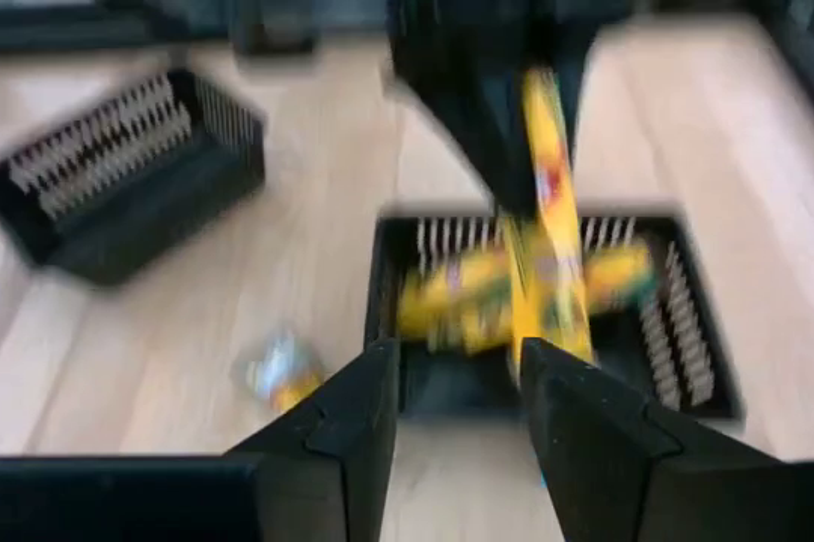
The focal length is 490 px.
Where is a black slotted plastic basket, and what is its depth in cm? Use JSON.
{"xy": [115, 185], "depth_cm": 35.1}
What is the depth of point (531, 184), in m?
0.171
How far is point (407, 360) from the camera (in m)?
0.270
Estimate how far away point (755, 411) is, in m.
0.244
